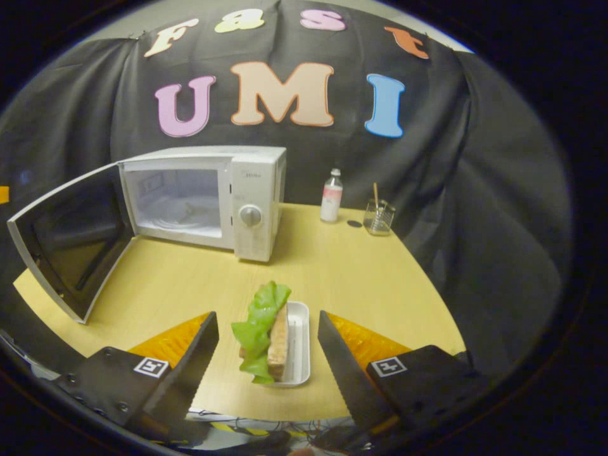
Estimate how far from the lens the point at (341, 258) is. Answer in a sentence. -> The point at (341, 258) appears at a camera distance of 51.0 cm.
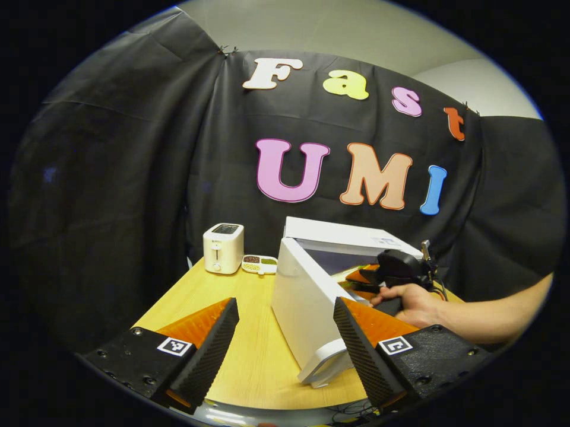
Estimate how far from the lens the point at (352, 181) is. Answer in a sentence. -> The point at (352, 181) appears at a camera distance of 77.2 cm.
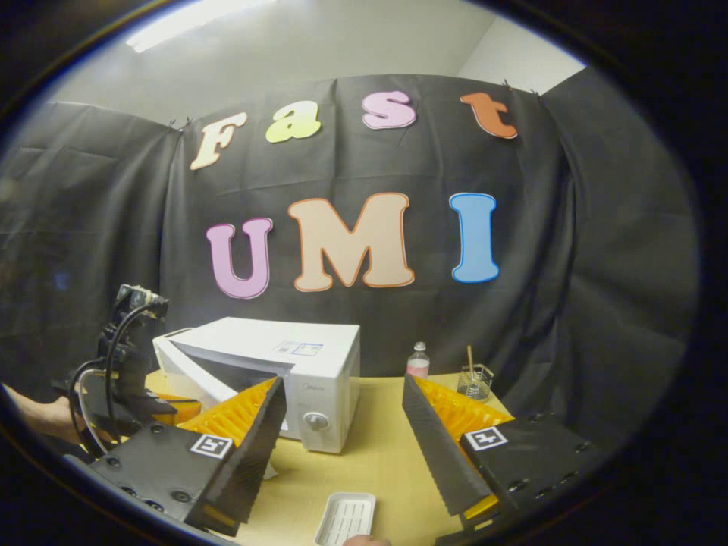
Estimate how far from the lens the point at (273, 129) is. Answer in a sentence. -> The point at (273, 129) appears at a camera distance of 71.8 cm.
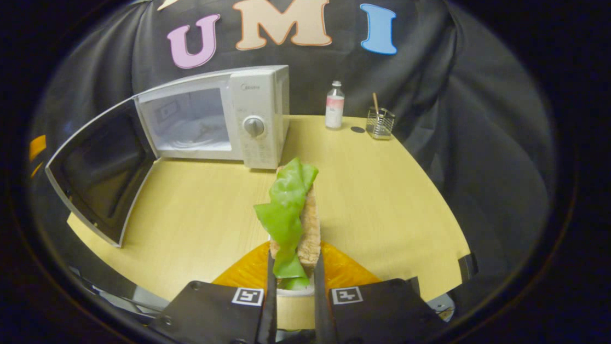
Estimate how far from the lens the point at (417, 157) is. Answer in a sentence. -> The point at (417, 157) appears at a camera distance of 79.3 cm.
